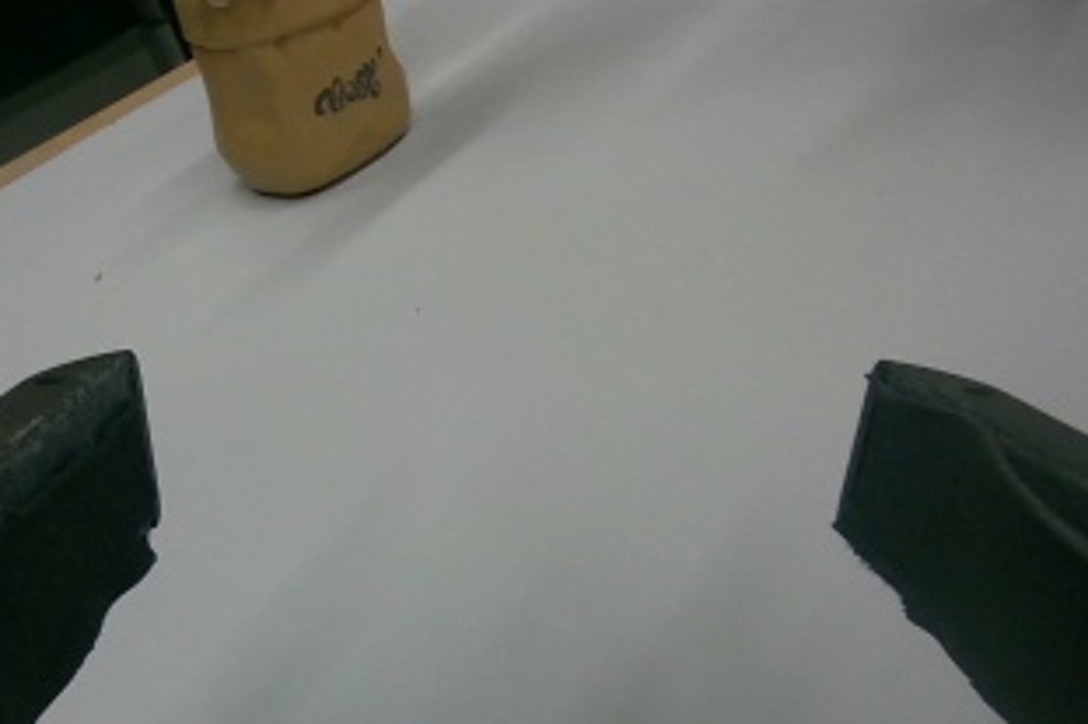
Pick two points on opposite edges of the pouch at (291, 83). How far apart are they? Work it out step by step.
Actual span ~ 7.3 cm
Opposite edges: (213, 107), (390, 53)
Span in the image = sqrt((390 - 213)**2 + (107 - 53)**2) = 185 px
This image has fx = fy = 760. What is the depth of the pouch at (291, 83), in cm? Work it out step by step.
Distance = focal length * actual span / span in the image = 760 * 7.3 / 185 = 30.0 cm
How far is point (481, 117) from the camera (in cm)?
33.2
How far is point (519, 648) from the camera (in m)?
0.15
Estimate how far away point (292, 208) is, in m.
0.31
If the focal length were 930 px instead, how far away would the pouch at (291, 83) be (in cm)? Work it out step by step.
Distance = focal length * actual span / span in the image = 930 * 7.3 / 185 = 36.7 cm
